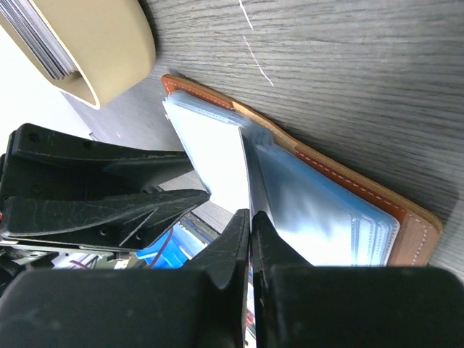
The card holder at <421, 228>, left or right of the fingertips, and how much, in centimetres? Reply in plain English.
To line the gripper up with the card holder at <421, 228>, it needs to move 5.7 centimetres to the right.
